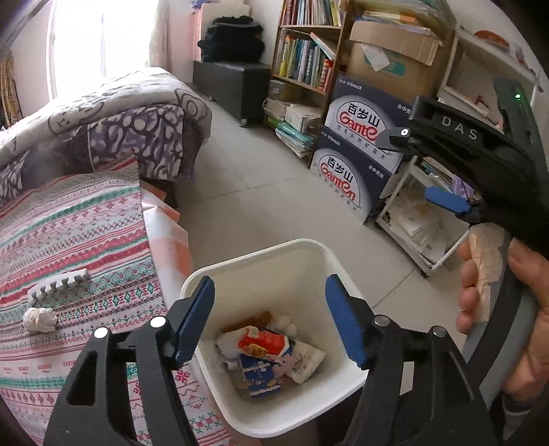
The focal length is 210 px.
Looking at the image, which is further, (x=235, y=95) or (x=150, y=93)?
(x=235, y=95)

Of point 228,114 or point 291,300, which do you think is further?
point 228,114

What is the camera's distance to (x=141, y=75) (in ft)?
2.317

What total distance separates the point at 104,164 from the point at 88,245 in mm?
282

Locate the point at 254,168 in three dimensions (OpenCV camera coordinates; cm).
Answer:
(-7.0, -25.8, 90.9)

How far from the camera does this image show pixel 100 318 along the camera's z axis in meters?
0.185

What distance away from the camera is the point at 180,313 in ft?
0.258

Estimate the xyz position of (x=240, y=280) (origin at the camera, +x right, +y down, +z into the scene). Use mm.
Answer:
(-45, 78, 307)

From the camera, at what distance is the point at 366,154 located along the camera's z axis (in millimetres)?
656

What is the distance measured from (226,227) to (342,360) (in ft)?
1.675

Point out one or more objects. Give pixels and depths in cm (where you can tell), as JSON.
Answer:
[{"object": "white trash bin", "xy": [261, 255], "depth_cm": 29.4}, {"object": "crumpled white tissue", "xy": [39, 318]}, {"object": "striped tablecloth", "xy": [68, 240]}, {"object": "red carton", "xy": [263, 343], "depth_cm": 35.2}, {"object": "bookshelf", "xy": [306, 58], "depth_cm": 77.1}, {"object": "blue carton", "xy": [259, 375], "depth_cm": 33.1}]

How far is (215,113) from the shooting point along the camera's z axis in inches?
53.65

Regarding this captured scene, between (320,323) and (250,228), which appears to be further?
(250,228)

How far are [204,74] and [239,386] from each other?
211.2 cm

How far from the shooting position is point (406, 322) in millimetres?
511

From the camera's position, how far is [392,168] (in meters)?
0.591

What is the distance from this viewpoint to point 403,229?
65.5cm

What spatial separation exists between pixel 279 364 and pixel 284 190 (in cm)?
63.3
